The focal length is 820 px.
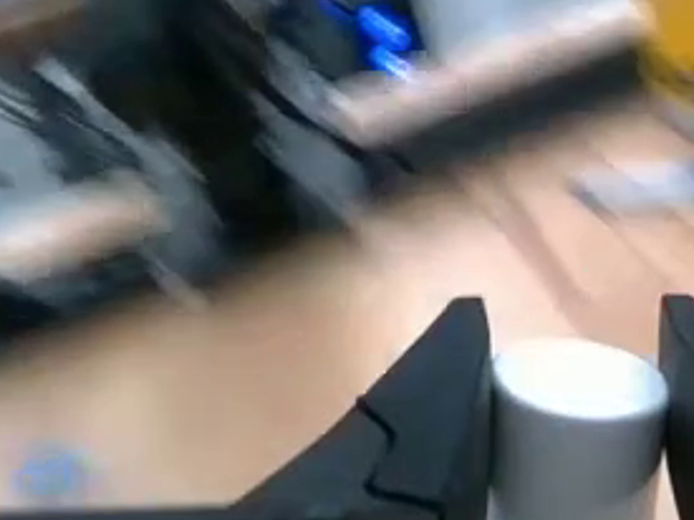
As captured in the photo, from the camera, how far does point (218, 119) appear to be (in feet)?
1.537

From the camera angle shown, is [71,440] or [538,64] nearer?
[71,440]

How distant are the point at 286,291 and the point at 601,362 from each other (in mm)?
364

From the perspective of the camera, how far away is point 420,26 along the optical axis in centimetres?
242.1

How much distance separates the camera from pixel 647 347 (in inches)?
12.73

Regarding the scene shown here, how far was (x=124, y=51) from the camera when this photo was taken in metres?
0.438

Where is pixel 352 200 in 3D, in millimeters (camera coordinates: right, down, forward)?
(4, -36, 493)

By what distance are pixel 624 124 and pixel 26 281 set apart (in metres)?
0.366

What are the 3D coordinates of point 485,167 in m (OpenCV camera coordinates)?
(0.085, -0.056, 0.492)

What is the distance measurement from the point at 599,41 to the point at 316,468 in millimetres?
549

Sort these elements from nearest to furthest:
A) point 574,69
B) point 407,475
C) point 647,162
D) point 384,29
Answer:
point 407,475 < point 647,162 < point 574,69 < point 384,29

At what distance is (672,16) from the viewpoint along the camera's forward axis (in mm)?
404

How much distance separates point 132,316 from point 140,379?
0.065m

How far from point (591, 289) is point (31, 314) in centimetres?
31.9

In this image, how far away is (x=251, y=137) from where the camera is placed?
477mm

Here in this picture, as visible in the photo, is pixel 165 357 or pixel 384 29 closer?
pixel 165 357

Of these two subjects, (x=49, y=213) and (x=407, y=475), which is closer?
(x=407, y=475)

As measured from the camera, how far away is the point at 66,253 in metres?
0.550

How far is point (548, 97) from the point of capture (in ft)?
1.667

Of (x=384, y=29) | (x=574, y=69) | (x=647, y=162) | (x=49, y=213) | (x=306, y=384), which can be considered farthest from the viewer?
(x=384, y=29)

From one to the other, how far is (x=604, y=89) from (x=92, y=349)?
1.106 feet

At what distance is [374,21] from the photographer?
234.4 cm

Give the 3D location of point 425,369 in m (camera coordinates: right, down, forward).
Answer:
(0.008, 0.011, 0.082)
